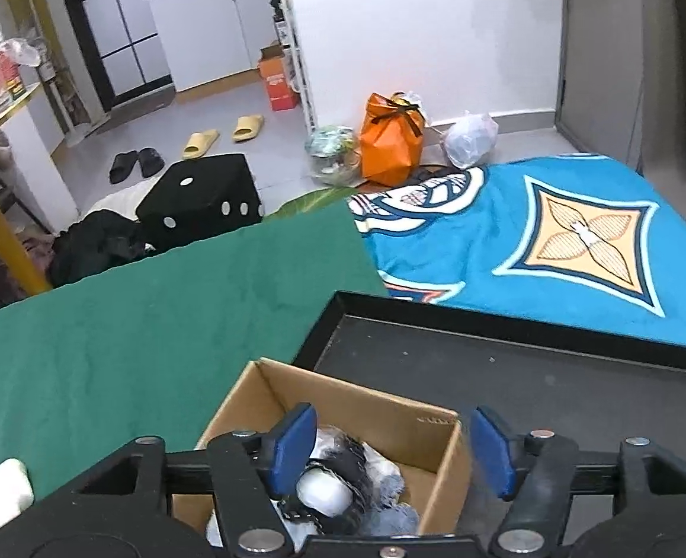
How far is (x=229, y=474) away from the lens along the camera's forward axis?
7.6 cm

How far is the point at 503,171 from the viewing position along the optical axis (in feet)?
1.86

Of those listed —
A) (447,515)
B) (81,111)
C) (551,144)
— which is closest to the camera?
(447,515)

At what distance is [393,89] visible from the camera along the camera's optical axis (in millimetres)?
1378

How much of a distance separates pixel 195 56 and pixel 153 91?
70.7 centimetres

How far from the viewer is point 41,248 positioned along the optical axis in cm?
137.4

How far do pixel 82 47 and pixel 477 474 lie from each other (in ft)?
11.08

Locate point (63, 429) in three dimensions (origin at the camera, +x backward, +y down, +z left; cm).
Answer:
(-41.8, 16.6, 33.2)

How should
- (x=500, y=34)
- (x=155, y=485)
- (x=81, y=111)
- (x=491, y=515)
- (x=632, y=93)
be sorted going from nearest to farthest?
(x=155, y=485)
(x=491, y=515)
(x=632, y=93)
(x=500, y=34)
(x=81, y=111)

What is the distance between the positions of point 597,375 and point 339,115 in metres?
1.28

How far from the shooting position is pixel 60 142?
243.1cm

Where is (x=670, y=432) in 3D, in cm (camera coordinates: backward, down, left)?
(-27.6, 12.5, -26.9)

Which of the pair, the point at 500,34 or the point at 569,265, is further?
the point at 500,34

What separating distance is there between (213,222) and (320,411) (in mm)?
928

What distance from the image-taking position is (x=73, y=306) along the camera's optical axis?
56.4 centimetres

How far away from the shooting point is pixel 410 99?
50.72 inches

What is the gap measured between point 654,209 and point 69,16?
11.105ft

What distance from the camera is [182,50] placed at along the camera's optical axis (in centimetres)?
220.6

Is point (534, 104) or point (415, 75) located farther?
point (534, 104)

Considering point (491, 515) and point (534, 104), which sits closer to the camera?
point (491, 515)

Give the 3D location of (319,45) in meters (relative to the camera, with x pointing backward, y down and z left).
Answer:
(-1.252, -0.733, 0.092)

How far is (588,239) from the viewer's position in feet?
1.48

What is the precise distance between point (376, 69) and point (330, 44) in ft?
0.57
